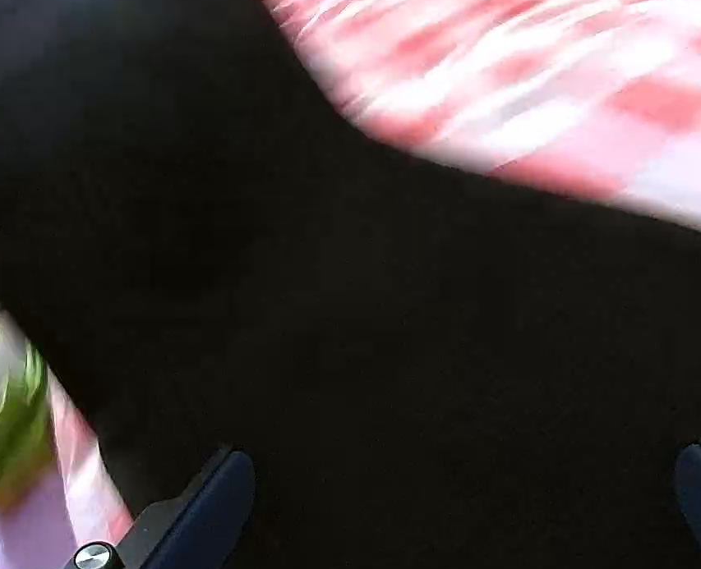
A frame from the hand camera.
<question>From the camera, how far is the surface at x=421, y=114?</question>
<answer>I'd estimate 31.3 cm.</answer>
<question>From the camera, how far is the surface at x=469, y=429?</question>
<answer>I'd estimate 13.7 cm.</answer>
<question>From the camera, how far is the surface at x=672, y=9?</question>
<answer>I'd estimate 32.1 cm.</answer>
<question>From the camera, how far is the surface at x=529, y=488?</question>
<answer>I'd estimate 12.1 cm.</answer>
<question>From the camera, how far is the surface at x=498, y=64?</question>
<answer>I'd estimate 33.9 cm.</answer>
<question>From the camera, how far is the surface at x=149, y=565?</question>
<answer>I'd estimate 7.1 cm.</answer>
